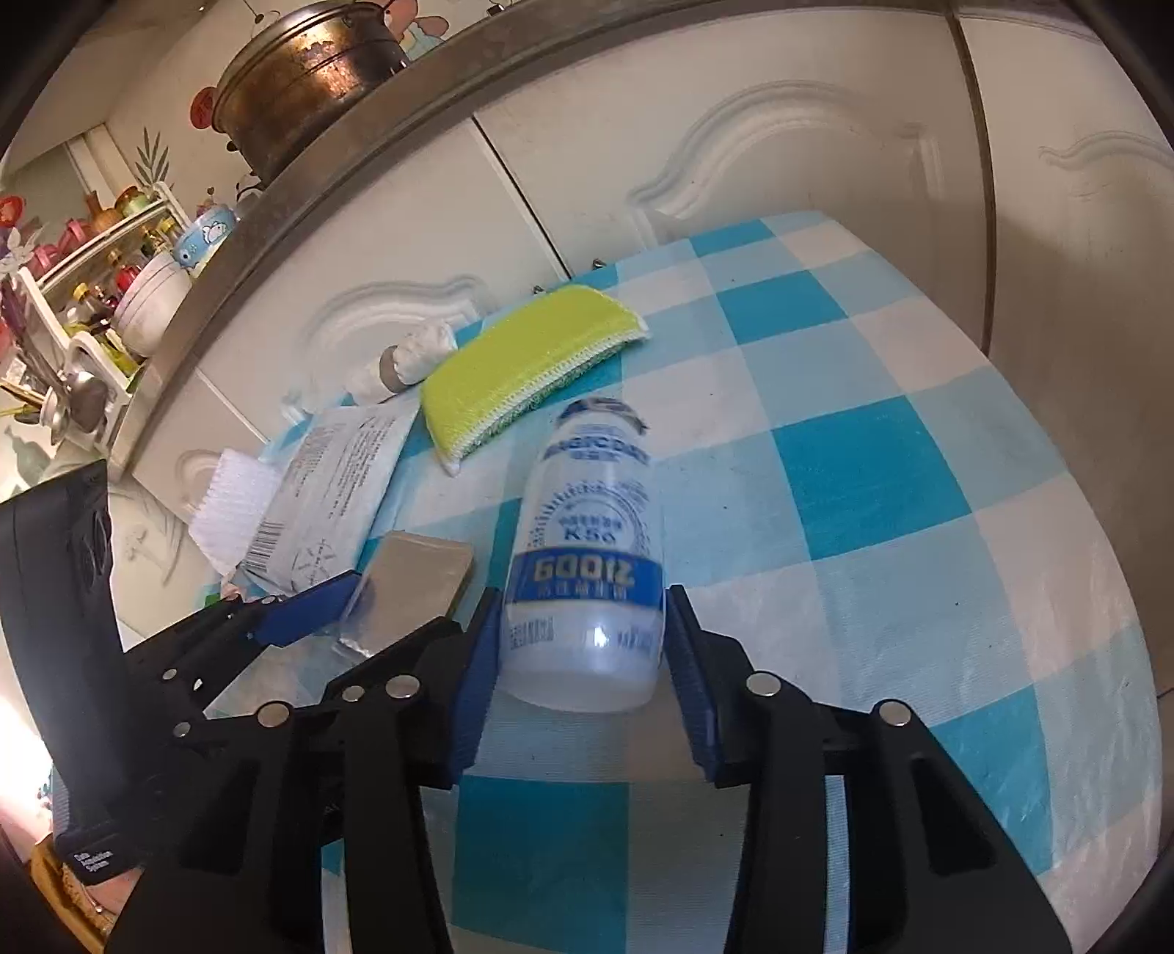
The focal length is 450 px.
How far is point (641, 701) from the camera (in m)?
0.103
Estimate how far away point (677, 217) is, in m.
0.296
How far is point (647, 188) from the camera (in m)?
0.280
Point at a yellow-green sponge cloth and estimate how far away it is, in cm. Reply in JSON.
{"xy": [556, 336], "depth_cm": 22.4}
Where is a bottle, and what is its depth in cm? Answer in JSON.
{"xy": [585, 588], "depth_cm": 9.9}
